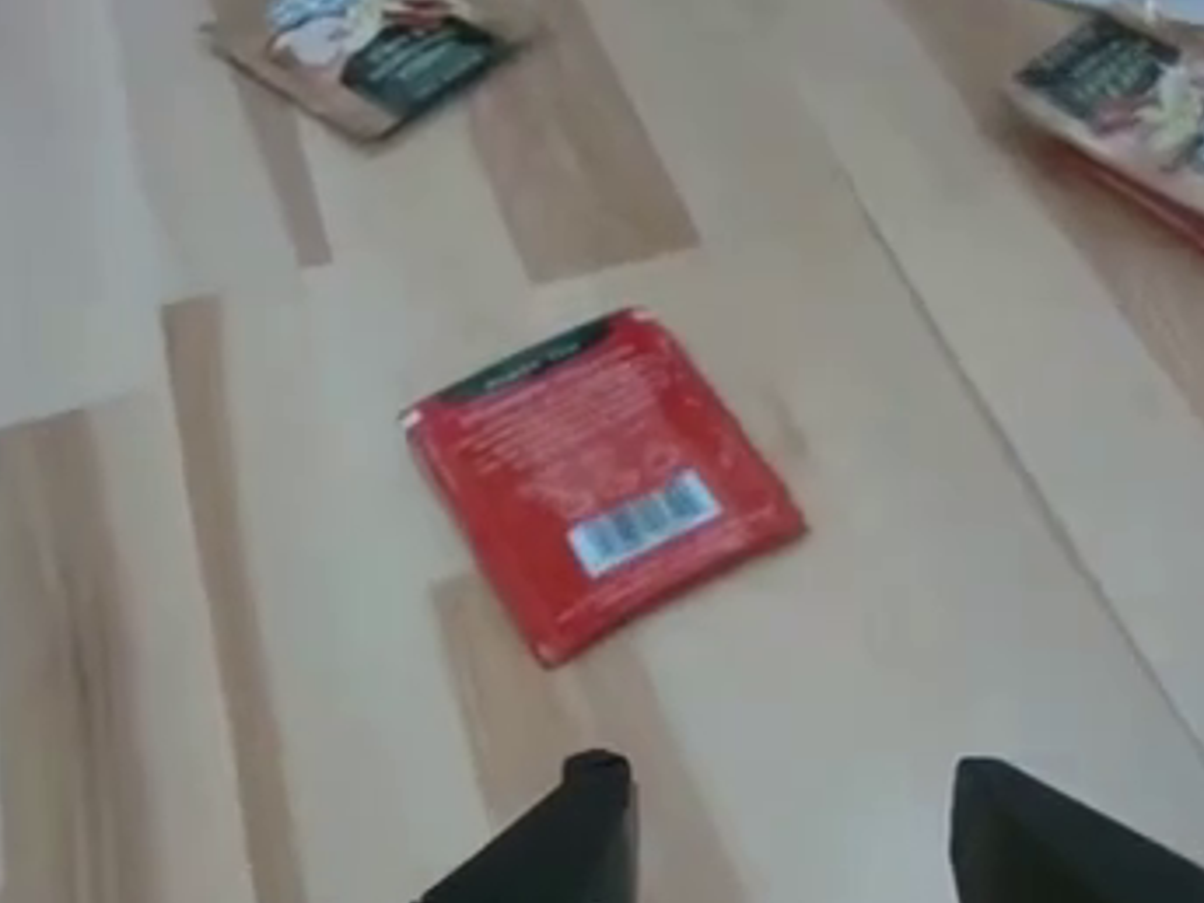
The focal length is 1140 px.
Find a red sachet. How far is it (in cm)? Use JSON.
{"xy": [603, 477], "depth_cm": 24.6}
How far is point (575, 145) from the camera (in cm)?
30.6
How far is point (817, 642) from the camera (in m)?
0.230
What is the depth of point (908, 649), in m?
0.229
